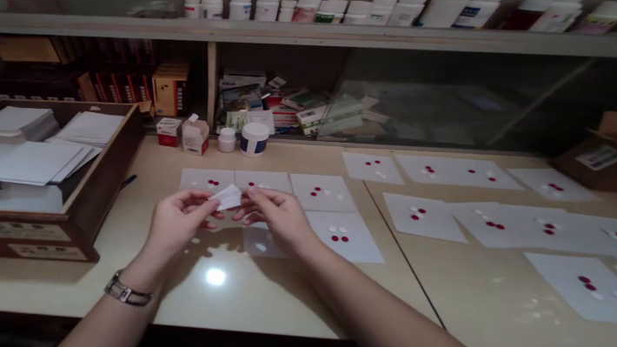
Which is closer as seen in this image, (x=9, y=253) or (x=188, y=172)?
(x=9, y=253)

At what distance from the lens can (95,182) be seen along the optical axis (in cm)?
31.9

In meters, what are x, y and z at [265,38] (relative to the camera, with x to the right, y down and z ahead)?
(-0.058, -0.282, 0.400)

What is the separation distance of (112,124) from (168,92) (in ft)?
0.594

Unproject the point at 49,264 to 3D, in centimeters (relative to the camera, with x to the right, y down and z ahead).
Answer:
(-33.8, 17.1, 31.8)

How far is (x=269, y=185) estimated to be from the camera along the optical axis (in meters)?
0.530

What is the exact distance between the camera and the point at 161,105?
1.886 feet

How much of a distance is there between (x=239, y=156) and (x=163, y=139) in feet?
0.552

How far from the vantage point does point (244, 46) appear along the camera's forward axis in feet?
2.342

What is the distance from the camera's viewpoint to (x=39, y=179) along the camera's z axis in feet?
1.004

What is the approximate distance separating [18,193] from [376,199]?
1.930ft

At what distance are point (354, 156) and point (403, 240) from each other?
223mm

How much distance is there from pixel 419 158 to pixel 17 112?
0.839m

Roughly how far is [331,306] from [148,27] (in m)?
0.547

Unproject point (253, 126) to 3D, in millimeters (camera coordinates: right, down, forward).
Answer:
(-99, -117, 523)

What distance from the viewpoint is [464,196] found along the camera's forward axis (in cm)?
64.3

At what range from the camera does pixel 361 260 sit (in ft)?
1.568

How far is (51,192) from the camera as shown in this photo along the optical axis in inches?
12.50

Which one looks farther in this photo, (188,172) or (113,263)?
(188,172)

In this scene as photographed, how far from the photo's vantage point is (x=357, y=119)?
67.6 centimetres
